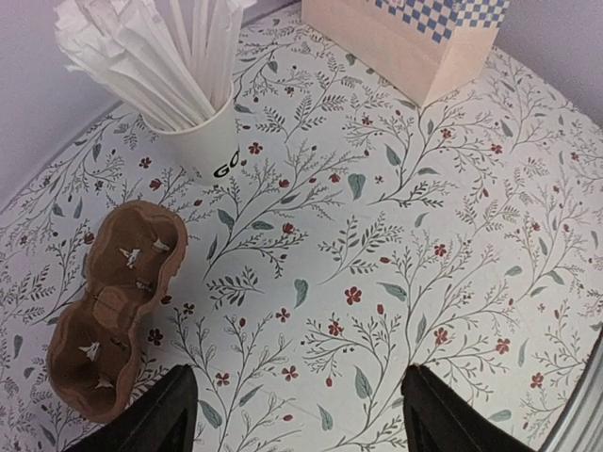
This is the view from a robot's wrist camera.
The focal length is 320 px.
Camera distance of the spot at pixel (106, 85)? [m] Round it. 0.16 m
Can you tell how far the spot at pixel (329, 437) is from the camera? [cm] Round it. 24 cm
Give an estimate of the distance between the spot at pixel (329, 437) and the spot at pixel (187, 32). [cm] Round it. 35 cm
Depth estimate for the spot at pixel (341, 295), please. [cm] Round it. 30 cm
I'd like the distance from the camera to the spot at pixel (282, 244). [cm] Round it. 32 cm
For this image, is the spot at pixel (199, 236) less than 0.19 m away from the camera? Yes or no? No
